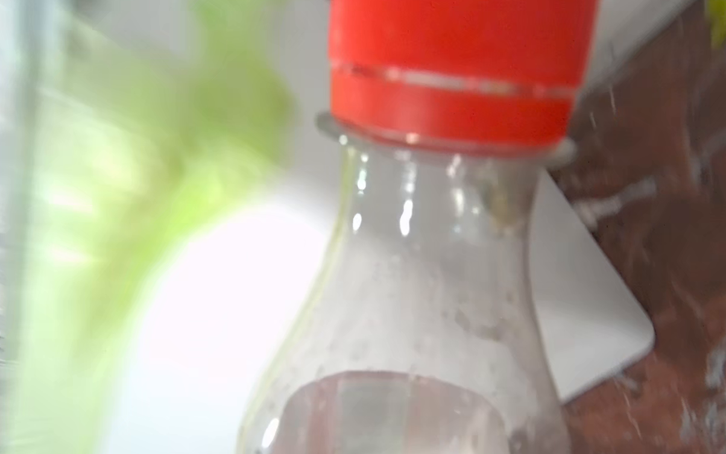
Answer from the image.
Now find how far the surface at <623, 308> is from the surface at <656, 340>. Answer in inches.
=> 1.3 inches.
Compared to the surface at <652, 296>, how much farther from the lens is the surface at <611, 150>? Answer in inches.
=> 2.3 inches.
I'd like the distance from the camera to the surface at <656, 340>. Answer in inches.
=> 9.9 inches.
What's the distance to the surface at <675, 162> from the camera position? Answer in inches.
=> 10.9 inches.
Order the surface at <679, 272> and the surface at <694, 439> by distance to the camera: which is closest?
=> The surface at <694, 439>.
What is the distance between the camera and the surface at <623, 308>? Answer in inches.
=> 9.8 inches.
